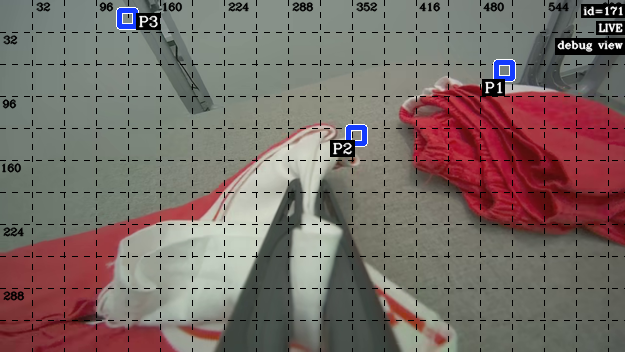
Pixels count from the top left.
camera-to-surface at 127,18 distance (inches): 18.8
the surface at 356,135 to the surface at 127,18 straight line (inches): 22.2
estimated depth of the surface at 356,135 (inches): 9.0
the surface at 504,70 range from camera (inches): 28.4
